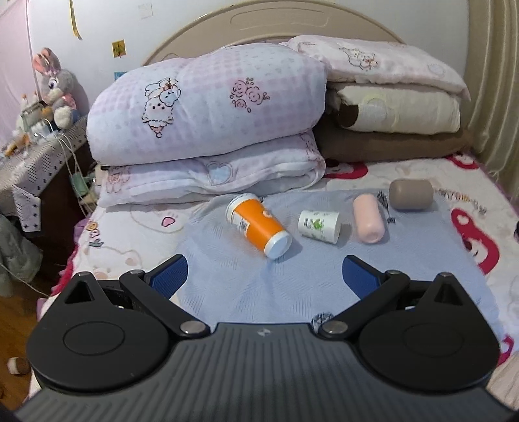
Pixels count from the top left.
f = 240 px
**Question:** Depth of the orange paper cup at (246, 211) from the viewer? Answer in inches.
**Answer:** 19.2 inches

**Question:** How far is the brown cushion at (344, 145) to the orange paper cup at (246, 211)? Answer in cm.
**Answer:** 39.4 centimeters

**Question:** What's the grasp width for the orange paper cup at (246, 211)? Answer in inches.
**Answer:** 2.7 inches

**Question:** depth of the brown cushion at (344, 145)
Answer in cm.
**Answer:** 69.0 centimeters

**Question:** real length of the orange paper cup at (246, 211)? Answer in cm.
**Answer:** 15.2 centimeters

